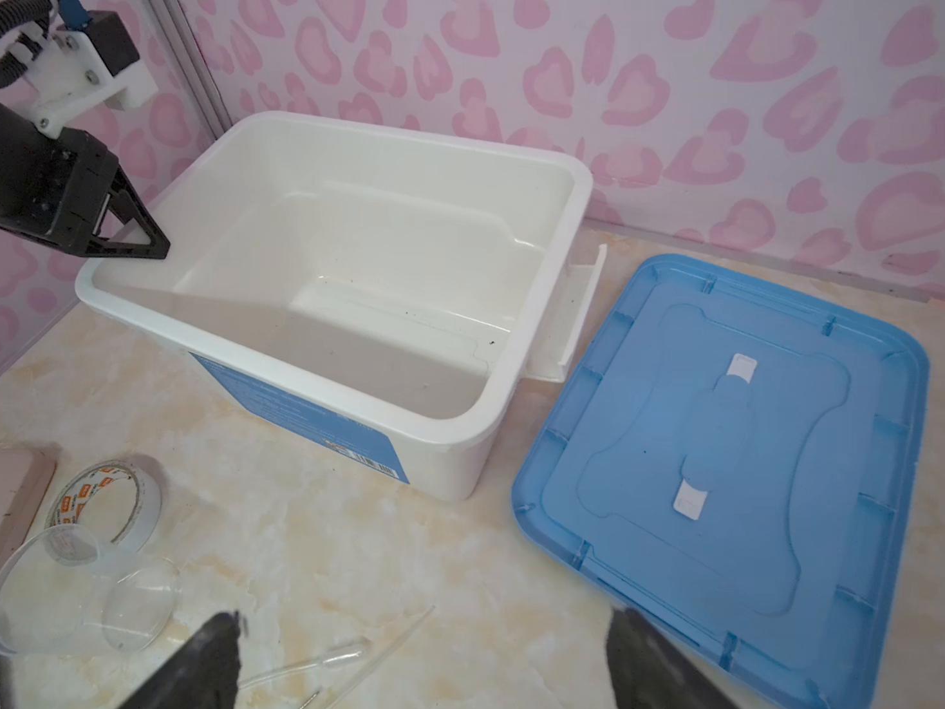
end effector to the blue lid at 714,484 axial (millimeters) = 212
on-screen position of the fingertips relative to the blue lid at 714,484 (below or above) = below
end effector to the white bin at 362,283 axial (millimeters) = 435
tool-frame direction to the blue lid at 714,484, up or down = down
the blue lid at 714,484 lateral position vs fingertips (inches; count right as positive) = 9.3
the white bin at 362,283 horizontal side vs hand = left
